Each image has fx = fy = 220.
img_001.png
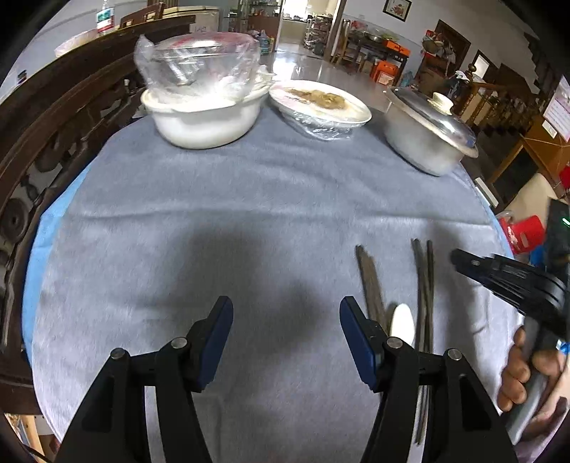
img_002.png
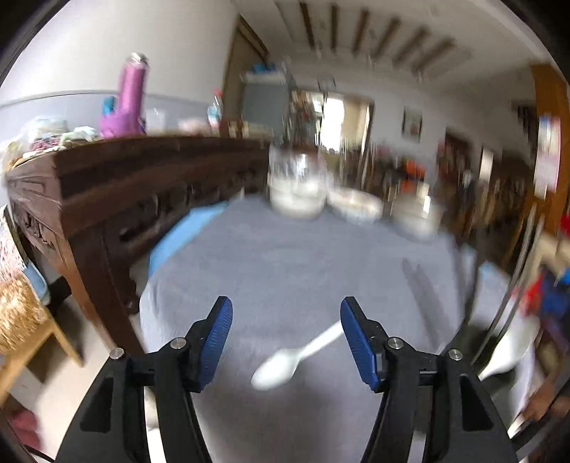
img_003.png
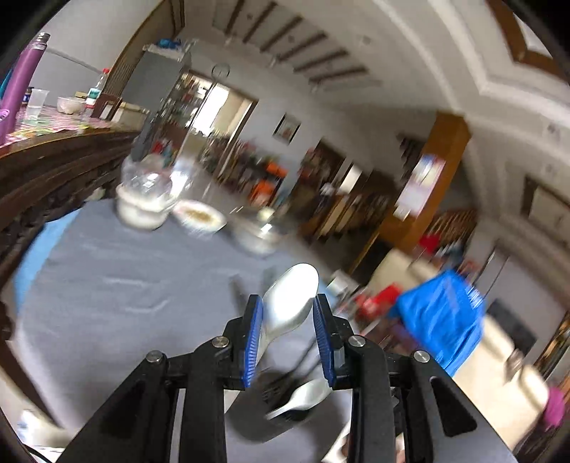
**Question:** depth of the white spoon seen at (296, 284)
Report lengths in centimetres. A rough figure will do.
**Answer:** 13 centimetres.

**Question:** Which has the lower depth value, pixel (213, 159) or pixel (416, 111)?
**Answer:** Pixel (416, 111).

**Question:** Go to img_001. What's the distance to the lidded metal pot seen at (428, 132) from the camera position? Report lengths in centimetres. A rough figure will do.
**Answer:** 26 centimetres.

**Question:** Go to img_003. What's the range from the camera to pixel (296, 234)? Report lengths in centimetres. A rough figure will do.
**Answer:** 396 centimetres.

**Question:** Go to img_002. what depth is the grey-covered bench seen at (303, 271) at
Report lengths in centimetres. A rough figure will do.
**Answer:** 37 centimetres.

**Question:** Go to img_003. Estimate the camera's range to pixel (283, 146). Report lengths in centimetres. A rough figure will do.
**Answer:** 480 centimetres.

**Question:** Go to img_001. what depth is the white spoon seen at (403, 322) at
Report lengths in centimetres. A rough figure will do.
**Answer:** 18 centimetres.

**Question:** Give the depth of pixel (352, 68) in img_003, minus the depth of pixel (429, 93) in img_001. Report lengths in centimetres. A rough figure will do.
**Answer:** -39 centimetres.

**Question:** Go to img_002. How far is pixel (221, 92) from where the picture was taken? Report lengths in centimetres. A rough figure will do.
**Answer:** 208 centimetres.

